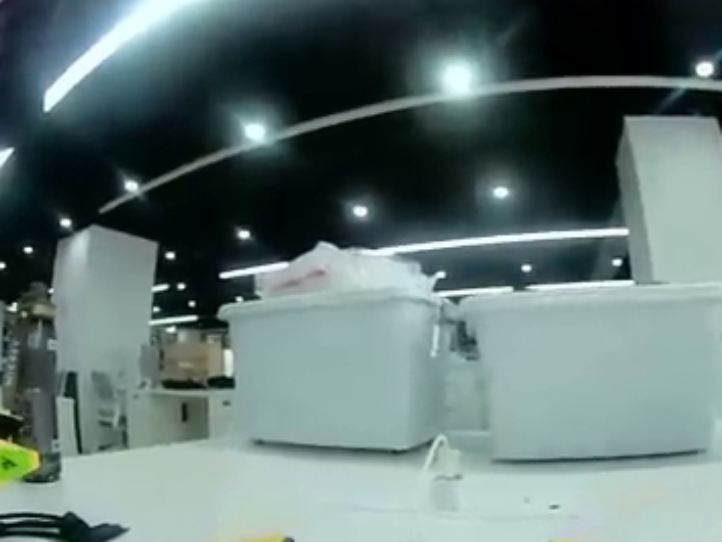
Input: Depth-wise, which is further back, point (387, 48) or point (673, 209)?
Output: point (387, 48)
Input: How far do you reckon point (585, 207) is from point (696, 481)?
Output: roughly 4.71 metres
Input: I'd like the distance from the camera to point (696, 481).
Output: roughly 0.32 metres
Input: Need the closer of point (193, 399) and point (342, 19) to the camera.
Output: point (342, 19)
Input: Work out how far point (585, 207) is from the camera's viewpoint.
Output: roughly 4.39 metres
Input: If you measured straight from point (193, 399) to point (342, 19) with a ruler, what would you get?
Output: roughly 3.17 metres
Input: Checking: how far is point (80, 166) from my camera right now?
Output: roughly 3.80 metres
